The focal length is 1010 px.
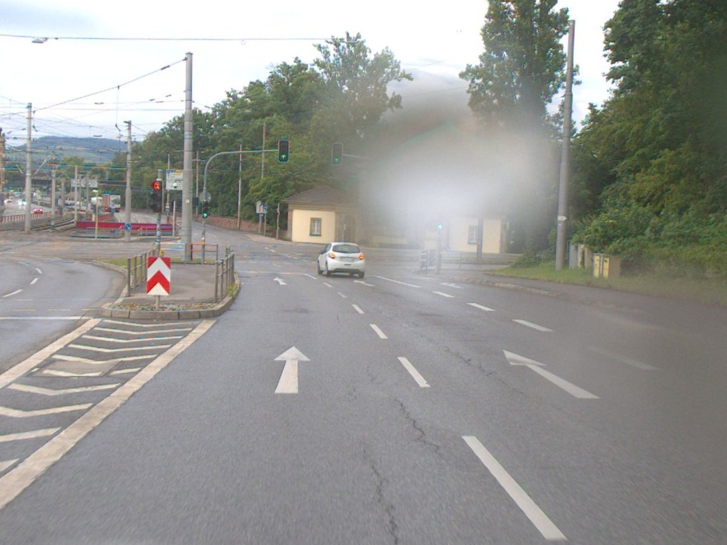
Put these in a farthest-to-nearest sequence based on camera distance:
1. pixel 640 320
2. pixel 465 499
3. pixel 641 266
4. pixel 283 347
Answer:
pixel 641 266 > pixel 640 320 > pixel 283 347 > pixel 465 499

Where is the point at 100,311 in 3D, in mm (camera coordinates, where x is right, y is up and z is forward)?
(-5790, -819, 22163)

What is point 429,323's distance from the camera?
20982 millimetres

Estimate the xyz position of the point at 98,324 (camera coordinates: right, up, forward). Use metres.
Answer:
(-5.28, -0.98, 20.02)

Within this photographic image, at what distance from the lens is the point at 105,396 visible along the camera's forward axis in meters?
10.4

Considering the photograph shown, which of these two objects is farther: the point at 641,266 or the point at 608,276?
the point at 641,266

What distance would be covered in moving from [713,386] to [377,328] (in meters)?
8.28

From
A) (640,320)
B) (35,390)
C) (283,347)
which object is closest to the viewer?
(35,390)

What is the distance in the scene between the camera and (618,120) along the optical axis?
5759cm

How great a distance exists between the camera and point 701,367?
13.8m

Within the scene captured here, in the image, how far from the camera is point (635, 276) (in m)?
35.9

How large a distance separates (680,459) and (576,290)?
2589 centimetres

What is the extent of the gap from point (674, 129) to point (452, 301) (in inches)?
690

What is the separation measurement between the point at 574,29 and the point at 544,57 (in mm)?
8730

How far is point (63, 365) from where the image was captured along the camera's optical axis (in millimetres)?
12901

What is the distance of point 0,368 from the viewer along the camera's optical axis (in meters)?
12.6

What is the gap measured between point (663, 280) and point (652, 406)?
2316 cm

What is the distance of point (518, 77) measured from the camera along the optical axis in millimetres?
55675

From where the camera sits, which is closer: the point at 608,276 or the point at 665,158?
the point at 608,276

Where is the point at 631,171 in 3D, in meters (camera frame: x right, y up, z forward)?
(15.08, 5.43, 57.33)

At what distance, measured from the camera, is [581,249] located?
150 ft

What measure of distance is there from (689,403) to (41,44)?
38797 mm
